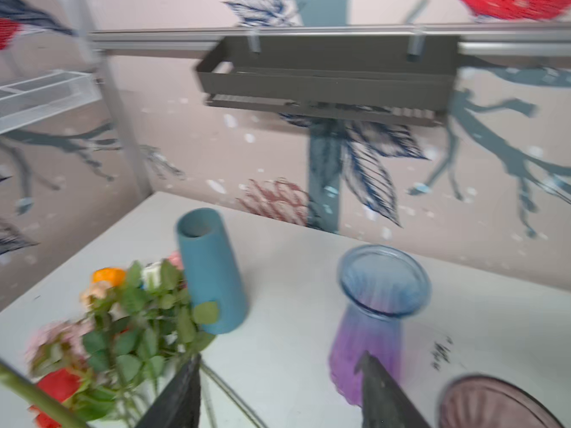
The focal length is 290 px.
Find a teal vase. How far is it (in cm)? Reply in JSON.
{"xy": [211, 269], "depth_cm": 44.0}
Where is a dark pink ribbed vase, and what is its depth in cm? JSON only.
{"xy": [503, 419], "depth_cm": 23.9}
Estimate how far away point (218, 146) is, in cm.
76.5
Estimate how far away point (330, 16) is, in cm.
51.0
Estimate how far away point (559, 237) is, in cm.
53.3
